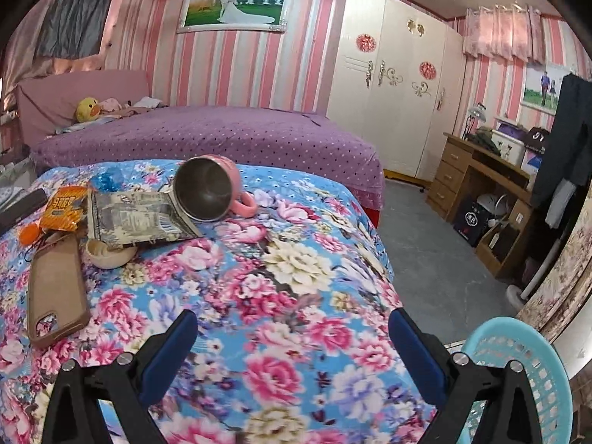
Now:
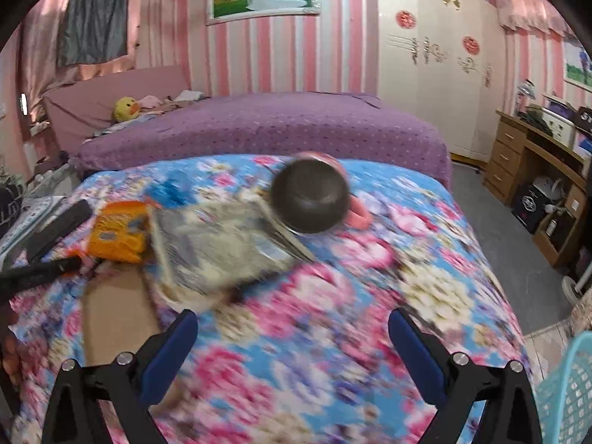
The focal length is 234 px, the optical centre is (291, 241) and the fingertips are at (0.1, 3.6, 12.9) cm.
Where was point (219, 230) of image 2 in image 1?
[134, 209]
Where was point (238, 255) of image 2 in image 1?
[143, 226]
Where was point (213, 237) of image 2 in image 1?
[129, 213]
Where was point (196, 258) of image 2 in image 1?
[113, 225]
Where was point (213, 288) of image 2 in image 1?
[119, 244]
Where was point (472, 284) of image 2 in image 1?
[339, 260]
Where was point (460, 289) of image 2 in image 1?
[323, 262]
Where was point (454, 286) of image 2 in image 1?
[317, 260]
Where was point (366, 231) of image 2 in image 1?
[251, 219]
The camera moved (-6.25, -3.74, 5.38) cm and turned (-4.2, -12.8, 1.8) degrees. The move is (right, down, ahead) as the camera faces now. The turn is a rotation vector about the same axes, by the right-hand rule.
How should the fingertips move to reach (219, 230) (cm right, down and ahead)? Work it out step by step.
Same point in image 1: (134, 209)
Lens distortion: too large to triangulate
Depth ≈ 18.3 cm
Right of the camera ≈ -5.8 cm
Down from the camera ≈ -0.9 cm
From the fingertips = (right, down, depth) − fingertips = (-5.8, -0.9, 18.3) − (0.1, 3.6, 12.9) = (-5.9, -4.5, 5.4) cm
Is that point where the fingertips would close? no
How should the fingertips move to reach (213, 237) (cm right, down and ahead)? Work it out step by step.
Same point in image 1: (129, 213)
Lens distortion: too large to triangulate
Depth ≈ 17.4 cm
Right of the camera ≈ -6.0 cm
Down from the camera ≈ -0.3 cm
From the fingertips = (right, down, depth) − fingertips = (-6.0, -0.3, 17.4) − (0.1, 3.6, 12.9) = (-6.1, -3.9, 4.5) cm
Is that point where the fingertips would close? no
